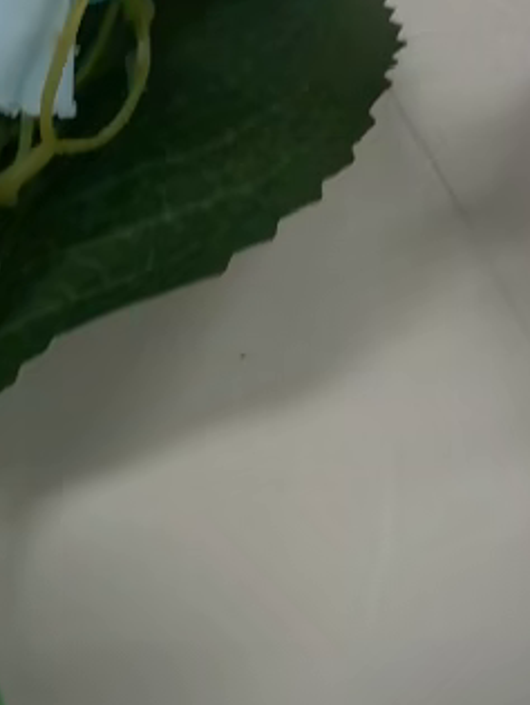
Can you tell how far the spot at 387,506 is from the camera, in cm? Reply in plain English. Roughly 14.2 centimetres from the viewpoint.
Can you tell how far the spot at 464,265 is from the camera, in cm? Reply in plain English. Roughly 15.1 centimetres from the viewpoint.
Can you tell how far the spot at 269,381 is from the camera, in cm? Reply in plain English. Roughly 14.2 centimetres from the viewpoint.
Can you tell how far the spot at 452,43 is from the camera, in cm? Reply in plain English. Roughly 15.6 centimetres from the viewpoint.
